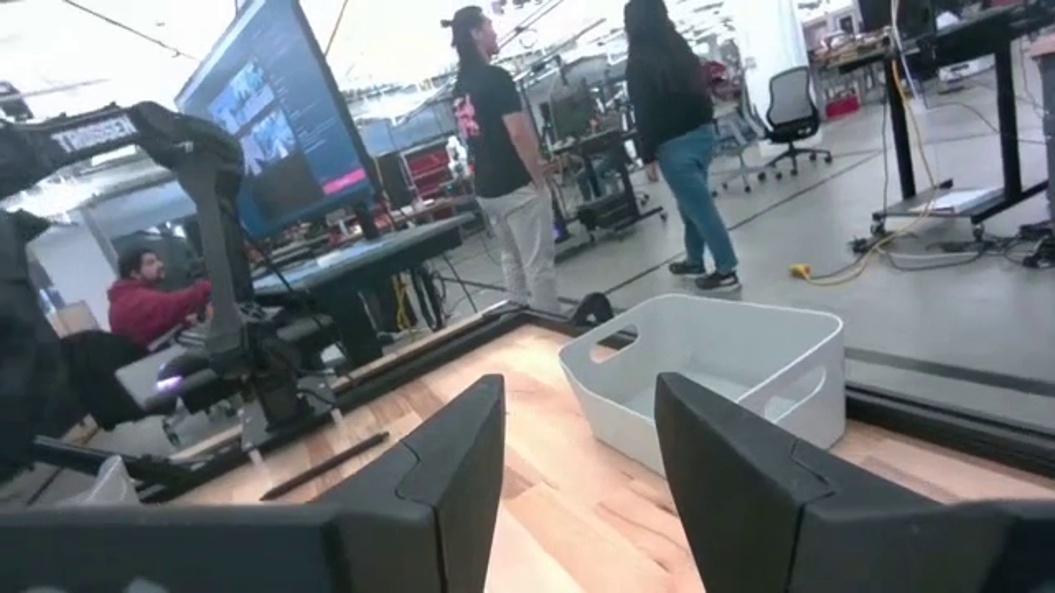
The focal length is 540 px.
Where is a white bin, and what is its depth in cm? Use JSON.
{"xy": [755, 351], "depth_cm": 43.3}
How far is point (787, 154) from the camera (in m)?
5.71
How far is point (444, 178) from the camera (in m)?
4.86
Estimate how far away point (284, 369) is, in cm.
68.8
